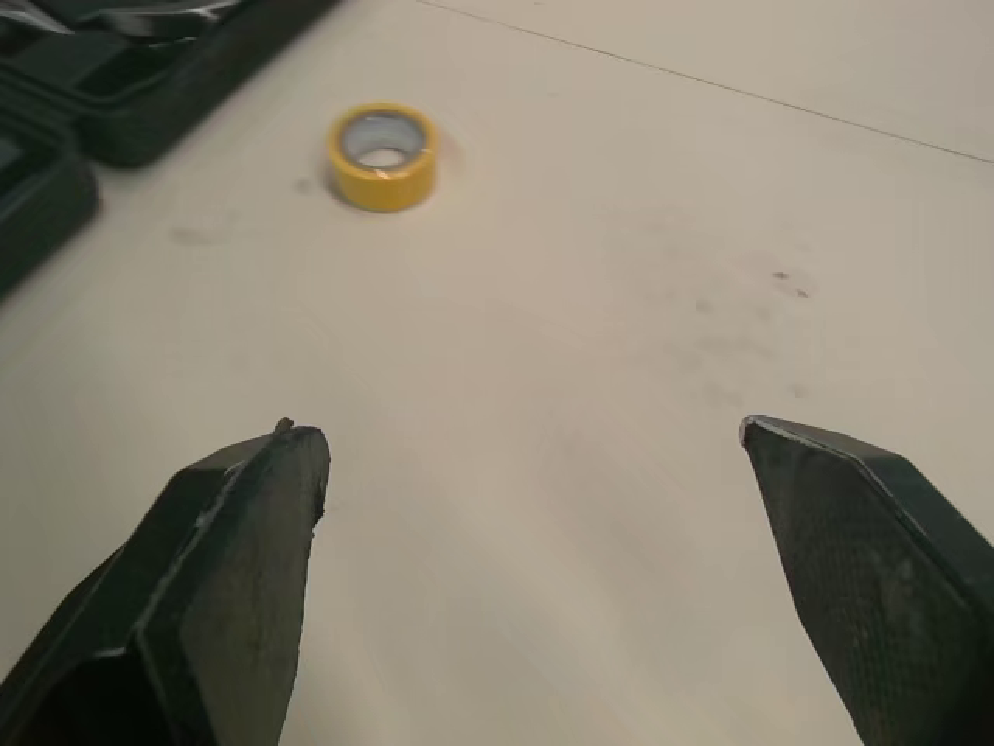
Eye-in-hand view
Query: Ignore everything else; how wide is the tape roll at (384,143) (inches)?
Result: 1.7 in
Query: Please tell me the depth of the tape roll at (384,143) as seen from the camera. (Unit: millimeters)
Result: 264 mm
